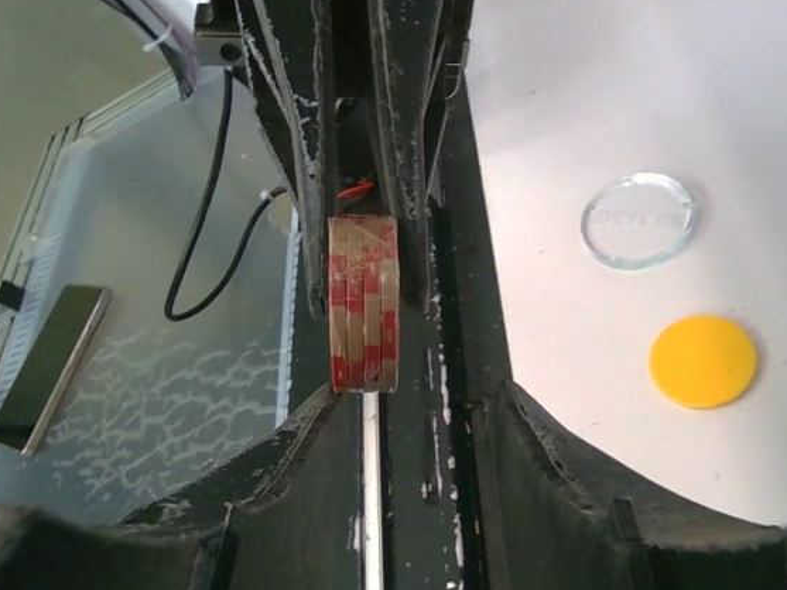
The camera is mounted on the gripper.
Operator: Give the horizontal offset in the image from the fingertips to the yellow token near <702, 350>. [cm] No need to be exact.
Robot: 14 right
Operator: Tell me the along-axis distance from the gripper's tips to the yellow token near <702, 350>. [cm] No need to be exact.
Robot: 10
